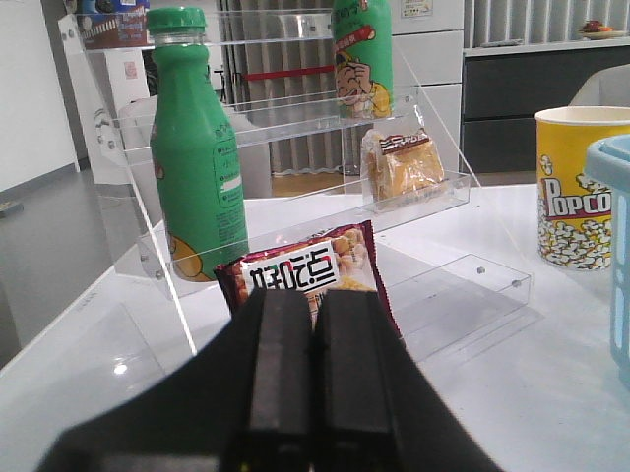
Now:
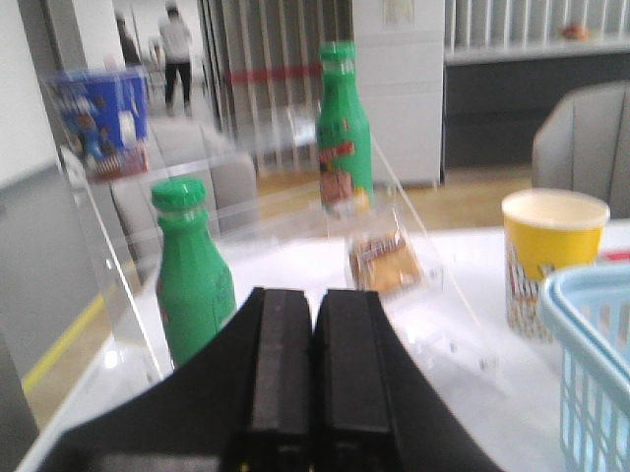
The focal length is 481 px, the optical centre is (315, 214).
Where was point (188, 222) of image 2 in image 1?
[186, 51]
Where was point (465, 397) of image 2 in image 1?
[494, 315]
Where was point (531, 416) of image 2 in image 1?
[571, 331]
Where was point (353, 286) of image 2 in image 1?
[371, 198]
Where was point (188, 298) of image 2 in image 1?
[185, 147]
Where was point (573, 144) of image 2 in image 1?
hidden
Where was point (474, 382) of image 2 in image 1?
[505, 302]
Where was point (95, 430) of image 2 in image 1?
on the gripper
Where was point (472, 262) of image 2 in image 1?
[499, 206]
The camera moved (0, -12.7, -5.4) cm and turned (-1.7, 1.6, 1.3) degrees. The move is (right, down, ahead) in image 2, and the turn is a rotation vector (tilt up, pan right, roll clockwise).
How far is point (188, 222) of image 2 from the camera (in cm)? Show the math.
Match in image 1: (186, 51)
Lens distortion: small
Without the rotation = (186, 51) rotated by (1.7, -1.6, -1.3) degrees = (166, 37)
Parallax in y = 37 - 222 = -185 px
Pixels from centre = 37 - 214 = -177 px
Depth = (focal length · move down - pixels from centre · move ahead) / parallax = (481 · (-12.7) - (-177) · (-5.4)) / (-185) = (-6108.7 - 955.8) / (-185) = -7064.5 / (-185) = 38.2 cm
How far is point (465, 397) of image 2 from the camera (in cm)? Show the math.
Match in image 1: (494, 315)
Lens distortion: small
Without the rotation = (494, 315) rotated by (1.7, -1.6, -1.3) degrees = (480, 295)
Parallax in y = 295 - 397 = -102 px
Pixels from centre = 295 - 214 = 81 px
Depth = (focal length · move down - pixels from centre · move ahead) / parallax = (481 · (-12.7) - 81 · (-5.4)) / (-102) = (-6108.7 - (-437.4)) / (-102) = -5671.3 / (-102) = 55.6 cm
